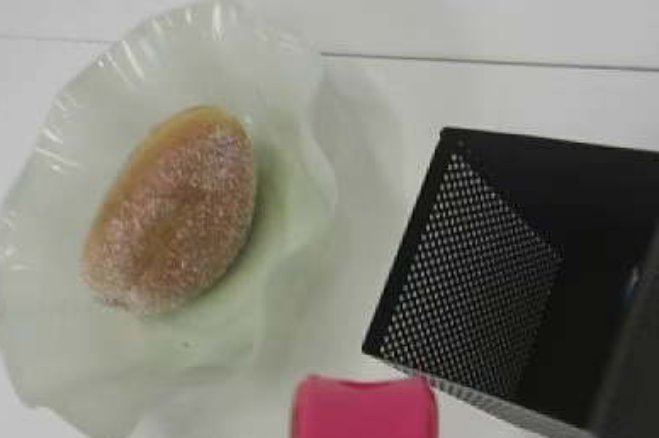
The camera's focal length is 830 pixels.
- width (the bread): 6 cm
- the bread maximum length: 11 cm
